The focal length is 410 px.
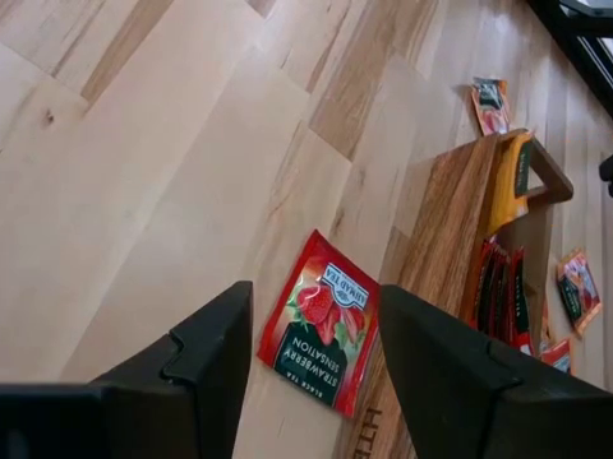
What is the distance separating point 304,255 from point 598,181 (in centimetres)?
47.5

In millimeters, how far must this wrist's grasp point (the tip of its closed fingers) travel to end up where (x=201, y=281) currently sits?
92

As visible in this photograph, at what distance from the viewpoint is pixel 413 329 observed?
86 mm

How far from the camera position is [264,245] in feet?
0.688

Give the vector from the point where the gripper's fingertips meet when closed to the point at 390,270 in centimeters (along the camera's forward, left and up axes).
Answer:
(15.1, -4.7, -0.6)

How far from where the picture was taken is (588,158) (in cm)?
51.7

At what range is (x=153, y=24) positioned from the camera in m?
0.199

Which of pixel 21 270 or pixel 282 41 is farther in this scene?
pixel 282 41

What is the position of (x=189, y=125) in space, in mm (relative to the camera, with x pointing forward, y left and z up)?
(199, 57, 50)

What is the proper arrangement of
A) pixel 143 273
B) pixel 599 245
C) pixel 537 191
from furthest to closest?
pixel 599 245
pixel 537 191
pixel 143 273

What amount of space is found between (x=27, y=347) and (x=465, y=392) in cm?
14.5

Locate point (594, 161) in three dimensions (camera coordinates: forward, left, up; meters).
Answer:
(0.528, -0.358, 0.085)

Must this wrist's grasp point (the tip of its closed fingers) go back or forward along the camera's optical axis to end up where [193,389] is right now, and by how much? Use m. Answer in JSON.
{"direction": "back", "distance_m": 0.054}

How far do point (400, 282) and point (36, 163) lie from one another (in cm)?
20.2

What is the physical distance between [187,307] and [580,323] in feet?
1.268

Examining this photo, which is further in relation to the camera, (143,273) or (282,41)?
(282,41)

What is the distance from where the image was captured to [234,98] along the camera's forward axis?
21.8 cm

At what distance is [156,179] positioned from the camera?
18.3 centimetres

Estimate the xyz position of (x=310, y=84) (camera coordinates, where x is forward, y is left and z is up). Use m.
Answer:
(0.255, -0.002, 0.089)

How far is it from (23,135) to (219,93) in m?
0.093

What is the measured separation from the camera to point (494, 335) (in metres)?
0.220

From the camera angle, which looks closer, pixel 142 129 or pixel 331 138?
pixel 142 129

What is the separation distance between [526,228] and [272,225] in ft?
0.569

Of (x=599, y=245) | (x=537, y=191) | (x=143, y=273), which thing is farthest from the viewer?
(x=599, y=245)

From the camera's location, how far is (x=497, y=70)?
0.419 metres

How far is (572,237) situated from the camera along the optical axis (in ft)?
1.439

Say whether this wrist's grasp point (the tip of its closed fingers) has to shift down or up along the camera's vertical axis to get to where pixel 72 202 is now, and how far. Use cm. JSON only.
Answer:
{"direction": "up", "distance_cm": 3.1}
